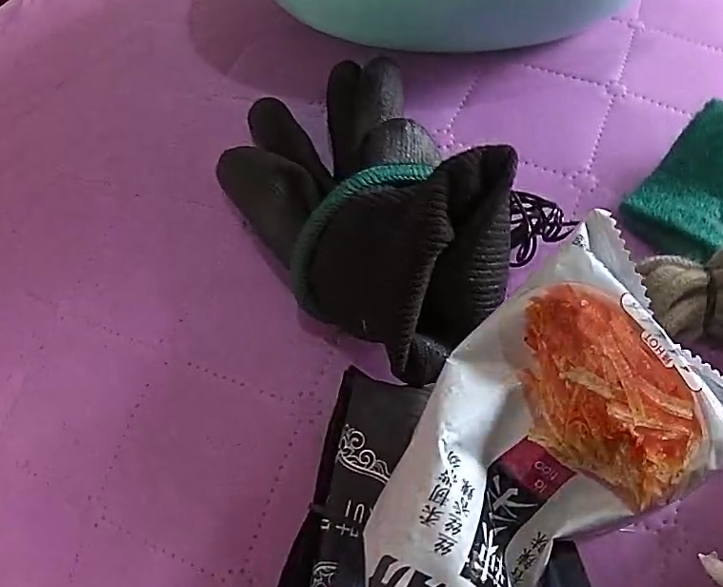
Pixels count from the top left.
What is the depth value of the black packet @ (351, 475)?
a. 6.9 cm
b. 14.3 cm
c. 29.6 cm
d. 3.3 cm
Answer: b
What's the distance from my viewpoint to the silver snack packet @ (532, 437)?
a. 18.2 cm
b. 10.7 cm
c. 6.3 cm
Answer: b
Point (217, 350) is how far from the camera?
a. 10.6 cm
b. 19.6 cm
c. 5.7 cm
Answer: b
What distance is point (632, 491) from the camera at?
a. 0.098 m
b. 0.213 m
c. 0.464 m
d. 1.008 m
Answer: a
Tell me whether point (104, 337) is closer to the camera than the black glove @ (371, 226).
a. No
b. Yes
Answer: a
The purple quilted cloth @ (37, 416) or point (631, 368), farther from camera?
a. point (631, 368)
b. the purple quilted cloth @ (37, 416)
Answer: b
